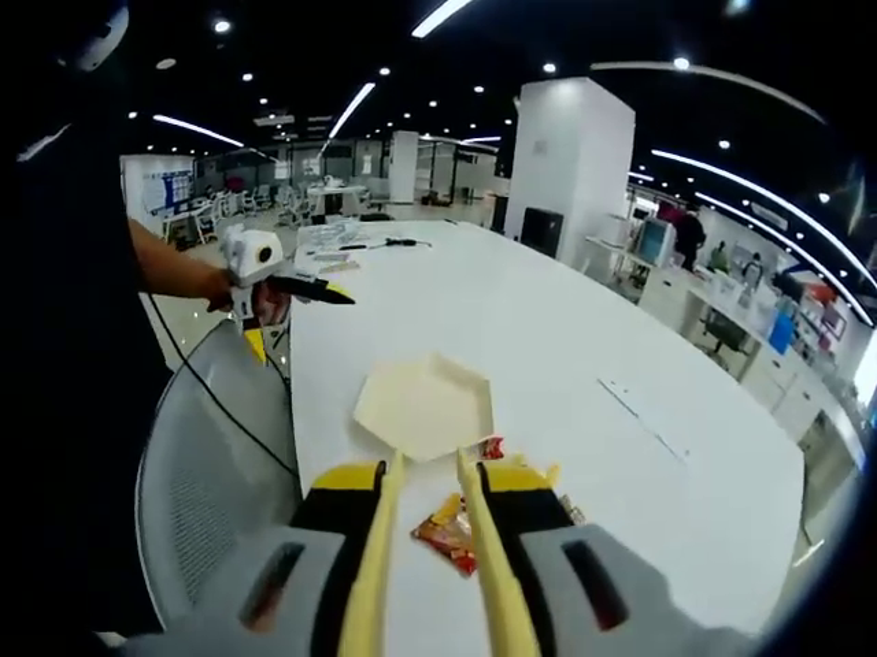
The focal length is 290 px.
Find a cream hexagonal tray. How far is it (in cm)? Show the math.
Location: (428, 407)
Opposite edges: (368, 378), (485, 436)
Span in pixels = √((485 - 368)² + (436 - 378)²) = 131 px
True span ≈ 20.3 cm
Distance = focal length × true span / span in pixels = 290 × 20.3 / 131 = 44.9 cm
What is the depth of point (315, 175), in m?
5.62
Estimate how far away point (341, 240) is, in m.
1.20
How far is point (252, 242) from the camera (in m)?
0.30
